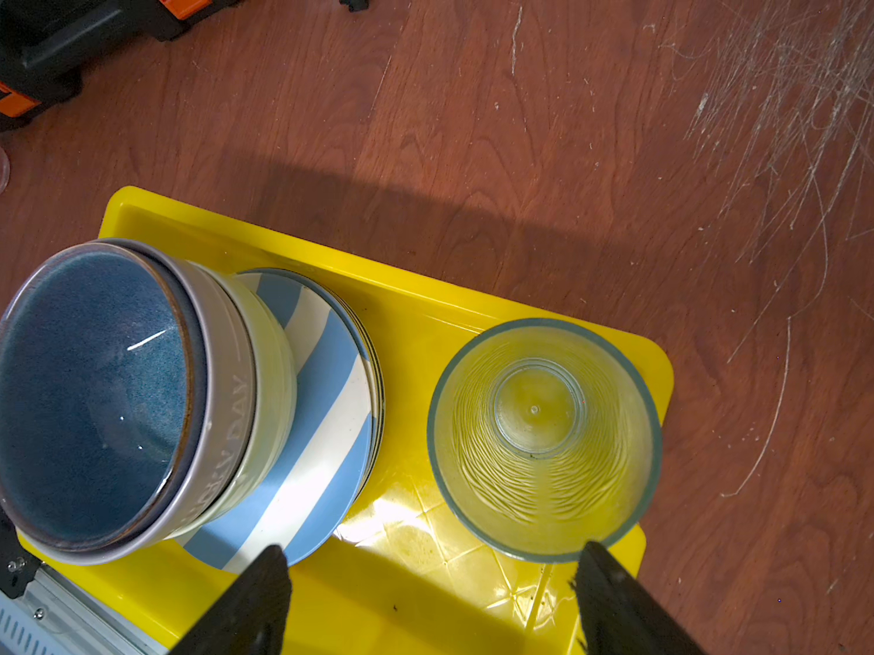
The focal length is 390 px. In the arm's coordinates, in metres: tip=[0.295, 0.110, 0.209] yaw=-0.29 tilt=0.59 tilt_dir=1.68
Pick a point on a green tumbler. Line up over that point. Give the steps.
Green tumbler: at (536, 436)
Where the gripper would land: (468, 489)
Error right in the picture ≈ 0.027 m
Error up in the picture ≈ 0.001 m
Picture right, in the arm's axes = (cos(yaw), sin(yaw)) = (cos(-0.29), sin(-0.29)) = (0.958, -0.286)
Picture up, in the arm's axes = (-sin(yaw), cos(yaw)) = (0.286, 0.958)
Move = error right · picture right + error up · picture up = 0.027 · (0.958, -0.286) + 0.001 · (0.286, 0.958) = (0.026, -0.007) m
New position = tip + move = (0.295, 0.110) + (0.026, -0.007) = (0.321, 0.103) m
Length of the move = √(0.026² + (-0.007)²) = 0.027 m
Already lined up (within 0.02 m)? 0.027 ≥ 0.02, so no
